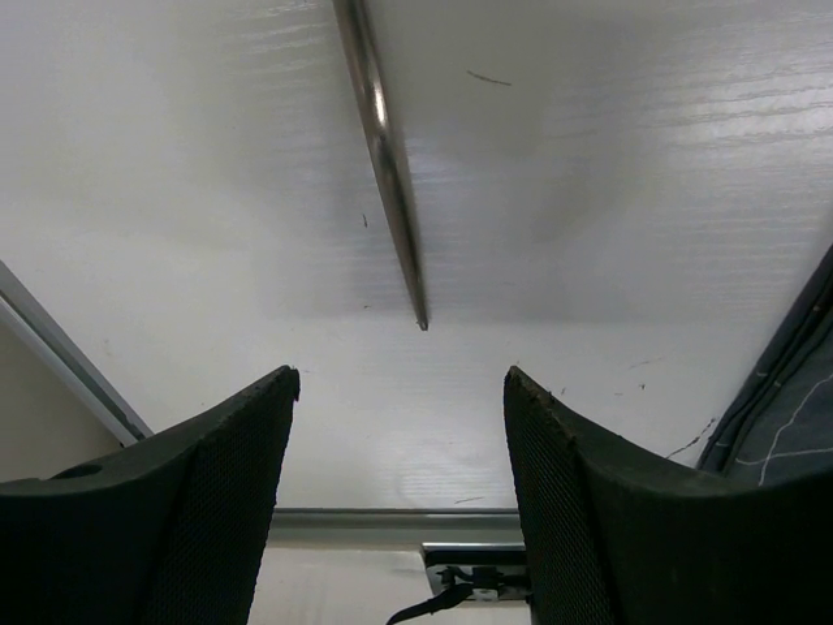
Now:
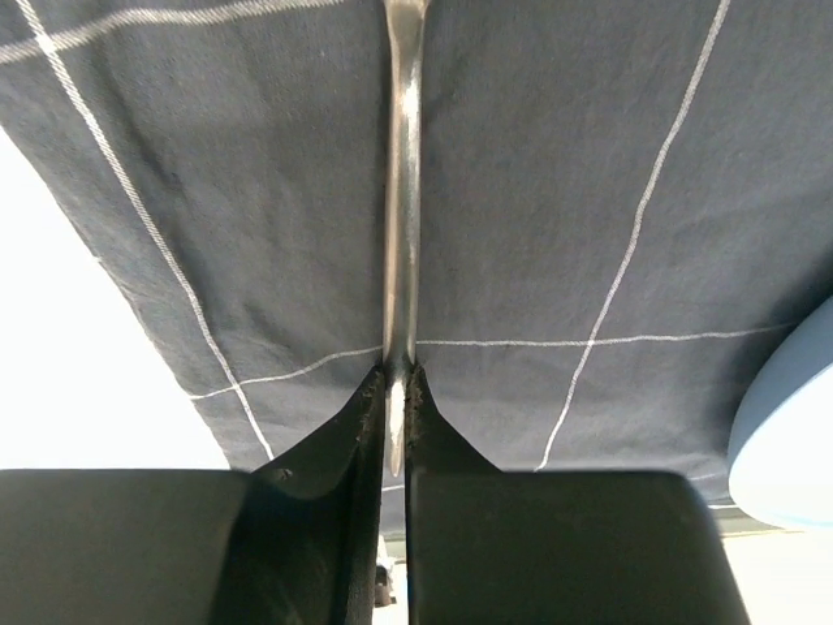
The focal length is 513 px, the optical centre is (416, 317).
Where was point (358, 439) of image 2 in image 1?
on the gripper
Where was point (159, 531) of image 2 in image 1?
on the gripper
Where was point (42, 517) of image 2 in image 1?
on the gripper
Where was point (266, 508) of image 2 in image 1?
on the gripper
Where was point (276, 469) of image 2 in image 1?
on the gripper
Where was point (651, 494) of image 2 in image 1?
on the gripper
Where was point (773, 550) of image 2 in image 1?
out of view
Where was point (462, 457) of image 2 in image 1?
on the gripper
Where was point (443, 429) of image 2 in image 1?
on the gripper
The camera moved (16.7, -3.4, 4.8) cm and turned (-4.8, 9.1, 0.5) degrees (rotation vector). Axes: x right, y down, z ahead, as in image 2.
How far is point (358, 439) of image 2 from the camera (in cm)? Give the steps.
Match in image 1: it moves with the camera, so can't triangulate
Depth ≈ 9.2 cm
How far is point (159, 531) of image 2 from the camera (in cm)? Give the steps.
Match in image 1: it moves with the camera, so can't triangulate
Depth ≈ 3.1 cm
